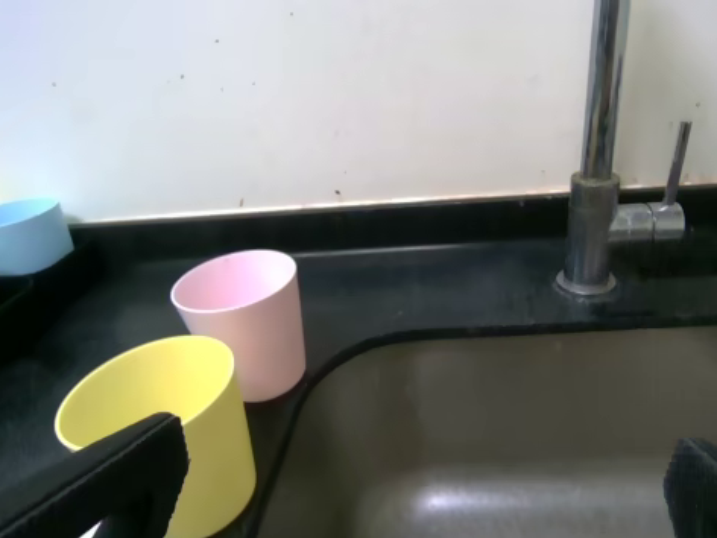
Input: Suppose a gust pushed the yellow cup at pixel x=173, y=377 rightward in the camera's view. Would that bring it nearer to the faucet at pixel x=602, y=221 side to side?
Output: yes
Input: If you index the photo as a matrix with rows counted from the top, does the faucet at pixel x=602, y=221 sit in an earlier row than the yellow cup at pixel x=173, y=377?
Output: yes
Input: From the camera's angle, does the pink cup at pixel x=234, y=319 head right if it's pushed away from the faucet at pixel x=602, y=221?
Output: no
Input: For someone facing the lens head-on, which arm, left or right, would have to reach across their body to touch the pink cup at pixel x=234, y=319?
Output: left
